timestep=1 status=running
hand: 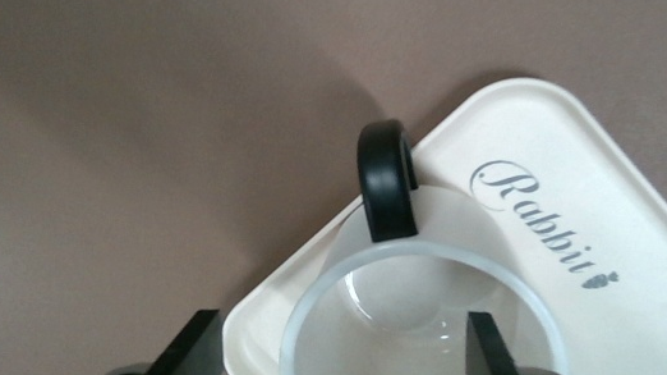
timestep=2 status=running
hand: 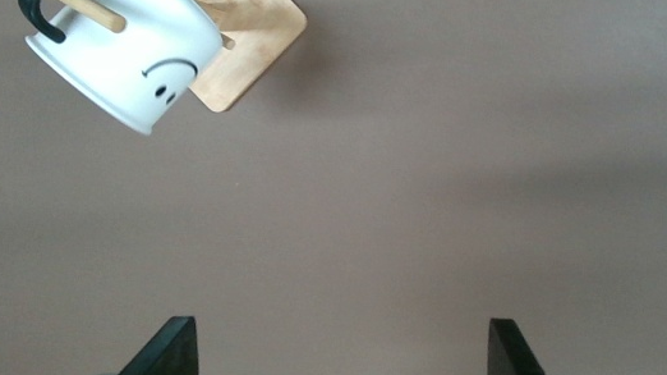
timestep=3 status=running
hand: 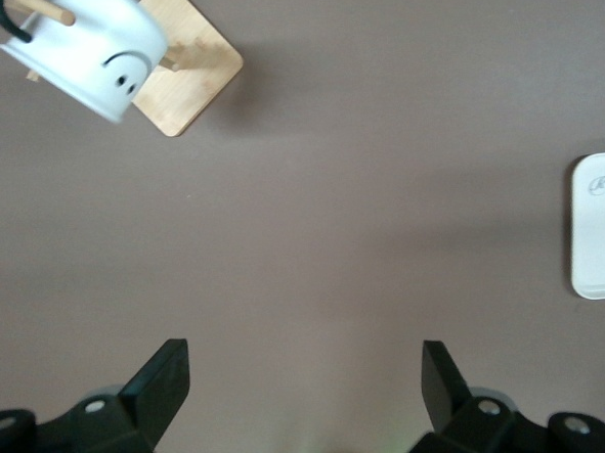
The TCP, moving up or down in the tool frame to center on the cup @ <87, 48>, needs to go 17 cm up.
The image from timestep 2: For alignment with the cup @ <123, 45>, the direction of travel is left.
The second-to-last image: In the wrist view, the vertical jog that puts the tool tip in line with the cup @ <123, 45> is 12 cm up.
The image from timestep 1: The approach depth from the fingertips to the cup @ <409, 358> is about 8 cm.
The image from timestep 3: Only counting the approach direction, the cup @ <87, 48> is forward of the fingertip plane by 14 cm.
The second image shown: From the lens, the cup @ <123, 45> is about 30 cm away.
